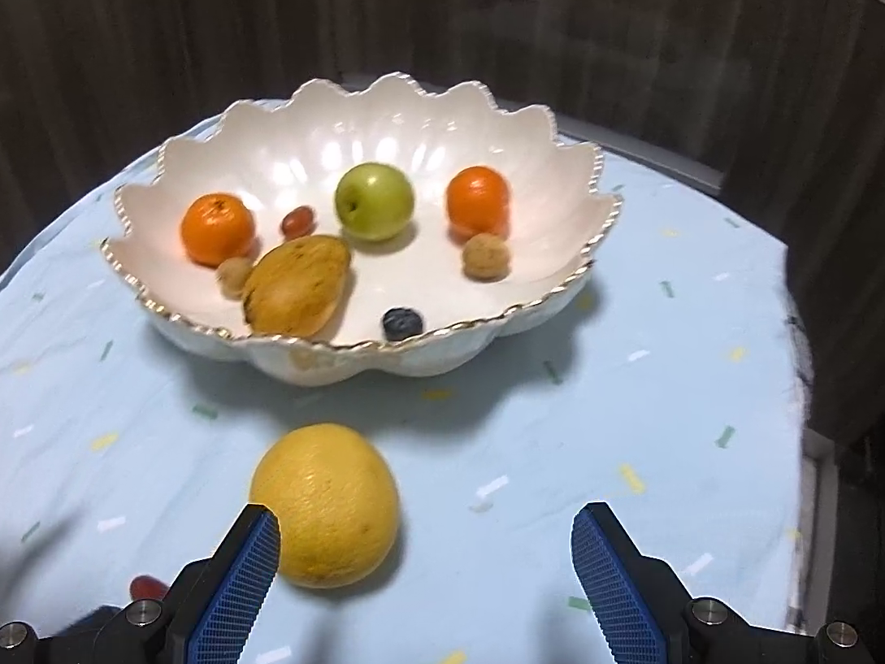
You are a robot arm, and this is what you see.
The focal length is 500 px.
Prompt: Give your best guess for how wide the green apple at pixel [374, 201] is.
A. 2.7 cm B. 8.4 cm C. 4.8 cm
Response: C.

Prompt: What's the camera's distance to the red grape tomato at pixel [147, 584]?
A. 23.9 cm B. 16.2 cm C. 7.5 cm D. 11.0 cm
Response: B.

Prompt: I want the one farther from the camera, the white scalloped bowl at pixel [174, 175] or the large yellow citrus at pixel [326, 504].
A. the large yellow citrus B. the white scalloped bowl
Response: B.

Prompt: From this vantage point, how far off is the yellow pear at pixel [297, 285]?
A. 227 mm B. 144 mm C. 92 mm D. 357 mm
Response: A.

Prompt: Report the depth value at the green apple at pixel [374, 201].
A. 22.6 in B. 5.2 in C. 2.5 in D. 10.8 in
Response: D.

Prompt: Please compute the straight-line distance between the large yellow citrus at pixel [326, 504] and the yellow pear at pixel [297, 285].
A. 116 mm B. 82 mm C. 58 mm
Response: A.

